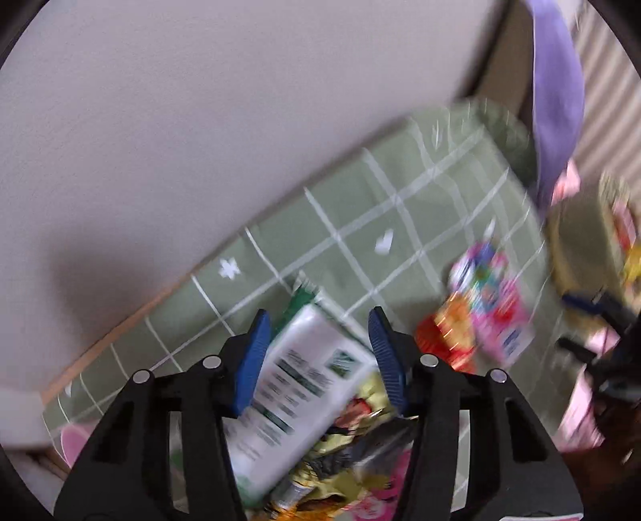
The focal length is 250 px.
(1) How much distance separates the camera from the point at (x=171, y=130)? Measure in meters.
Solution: Close to 0.071 m.
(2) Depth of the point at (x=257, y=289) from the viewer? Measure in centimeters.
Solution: 15.3 cm.
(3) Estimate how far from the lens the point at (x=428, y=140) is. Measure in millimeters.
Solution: Close to 157 mm.
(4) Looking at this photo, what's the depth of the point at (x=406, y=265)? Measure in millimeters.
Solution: 165 mm, roughly.
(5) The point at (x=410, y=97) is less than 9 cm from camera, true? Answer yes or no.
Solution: no
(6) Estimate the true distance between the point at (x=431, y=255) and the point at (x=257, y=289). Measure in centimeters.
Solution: It comes to 12.4 cm.
